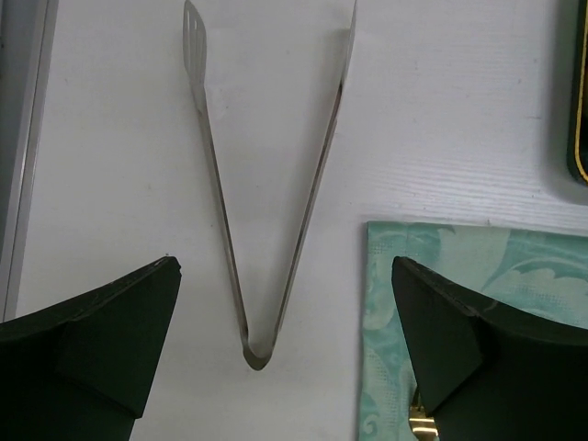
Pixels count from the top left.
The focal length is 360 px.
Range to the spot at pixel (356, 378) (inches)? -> 10.5 inches
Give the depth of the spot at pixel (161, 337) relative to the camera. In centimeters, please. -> 13.3 centimeters
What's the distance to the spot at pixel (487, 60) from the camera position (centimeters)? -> 27.3 centimeters
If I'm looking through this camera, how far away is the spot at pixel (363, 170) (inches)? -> 10.8 inches
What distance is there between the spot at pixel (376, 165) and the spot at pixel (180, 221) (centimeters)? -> 15.9 centimeters
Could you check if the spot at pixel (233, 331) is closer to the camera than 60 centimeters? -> yep
